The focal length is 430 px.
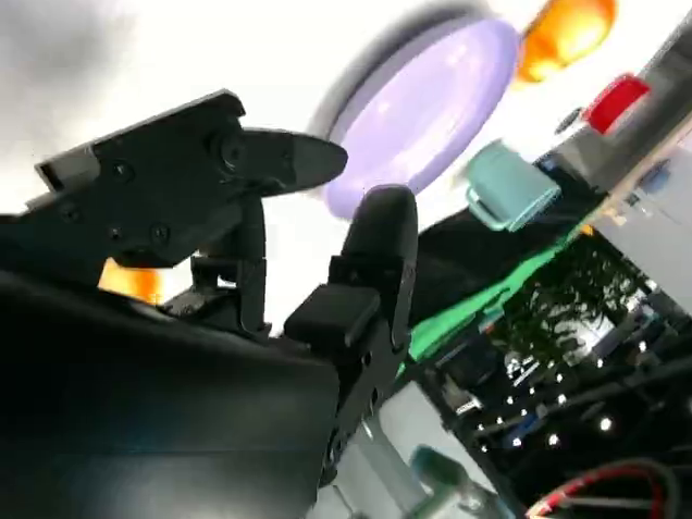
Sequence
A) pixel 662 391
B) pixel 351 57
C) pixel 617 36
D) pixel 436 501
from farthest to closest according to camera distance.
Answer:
pixel 662 391 → pixel 436 501 → pixel 617 36 → pixel 351 57

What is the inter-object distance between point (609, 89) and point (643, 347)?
15.945ft

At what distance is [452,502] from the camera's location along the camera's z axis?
1.33 metres

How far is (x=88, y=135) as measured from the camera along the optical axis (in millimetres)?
188

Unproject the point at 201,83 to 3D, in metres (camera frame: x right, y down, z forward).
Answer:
(-0.069, -0.085, 0.204)

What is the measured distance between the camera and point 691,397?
14.178 ft

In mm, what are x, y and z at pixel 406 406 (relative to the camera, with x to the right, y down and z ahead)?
(232, 567, 1635)

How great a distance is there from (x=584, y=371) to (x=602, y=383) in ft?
0.79

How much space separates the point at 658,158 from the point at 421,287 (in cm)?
163.2

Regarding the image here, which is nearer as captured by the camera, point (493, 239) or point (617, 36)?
point (617, 36)

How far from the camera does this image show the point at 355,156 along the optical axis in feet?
1.10

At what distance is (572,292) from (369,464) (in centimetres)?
344.9

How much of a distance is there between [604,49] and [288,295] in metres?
0.50

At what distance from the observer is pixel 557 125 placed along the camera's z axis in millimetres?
676

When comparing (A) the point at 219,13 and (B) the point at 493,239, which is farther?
(B) the point at 493,239

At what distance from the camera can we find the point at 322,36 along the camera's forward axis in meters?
0.23

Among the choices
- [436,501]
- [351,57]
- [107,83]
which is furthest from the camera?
[436,501]

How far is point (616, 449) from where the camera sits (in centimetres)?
461.9

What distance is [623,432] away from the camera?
181.86 inches

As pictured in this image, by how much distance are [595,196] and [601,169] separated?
4.002ft

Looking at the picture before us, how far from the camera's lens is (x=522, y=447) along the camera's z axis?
198.38 inches

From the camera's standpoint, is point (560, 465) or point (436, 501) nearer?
point (436, 501)

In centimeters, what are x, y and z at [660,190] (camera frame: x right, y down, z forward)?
(163.1, -35.6, 218.4)
